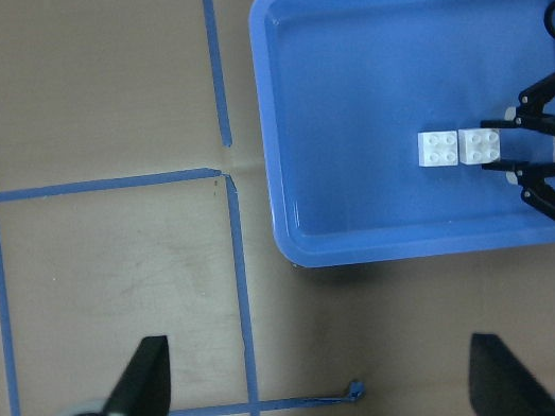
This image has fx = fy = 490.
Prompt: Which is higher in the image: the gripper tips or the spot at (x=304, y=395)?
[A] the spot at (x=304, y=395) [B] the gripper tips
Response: [B] the gripper tips

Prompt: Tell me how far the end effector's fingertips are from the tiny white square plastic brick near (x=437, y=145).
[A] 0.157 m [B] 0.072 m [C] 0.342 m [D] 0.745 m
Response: [C] 0.342 m

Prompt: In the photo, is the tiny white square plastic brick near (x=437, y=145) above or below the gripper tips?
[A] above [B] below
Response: [A] above

